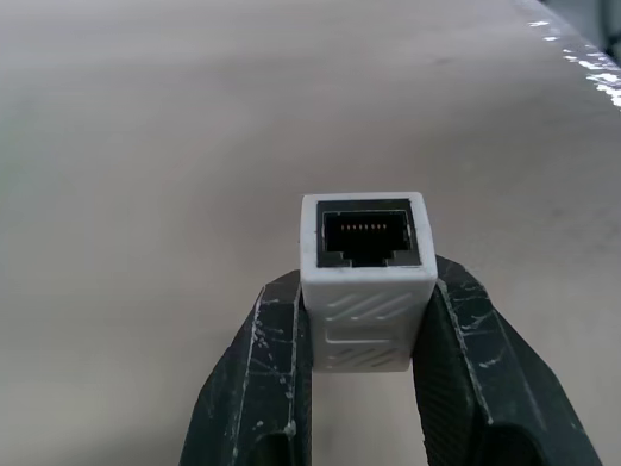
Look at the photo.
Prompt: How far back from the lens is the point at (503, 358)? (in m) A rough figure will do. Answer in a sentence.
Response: The distance from the camera to the point at (503, 358) is 0.06 m.

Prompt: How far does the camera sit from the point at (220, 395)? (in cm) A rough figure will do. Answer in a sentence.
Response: The camera is separated from the point at (220, 395) by 6 cm.

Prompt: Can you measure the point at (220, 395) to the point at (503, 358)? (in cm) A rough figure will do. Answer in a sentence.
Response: The distance separating the point at (220, 395) and the point at (503, 358) is roughly 4 cm.

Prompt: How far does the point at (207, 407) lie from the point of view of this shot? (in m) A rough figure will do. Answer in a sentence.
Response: Relative to the camera, the point at (207, 407) sits at a depth of 0.06 m.

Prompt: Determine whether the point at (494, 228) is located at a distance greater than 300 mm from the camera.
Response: no

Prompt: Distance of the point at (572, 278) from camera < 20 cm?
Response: yes

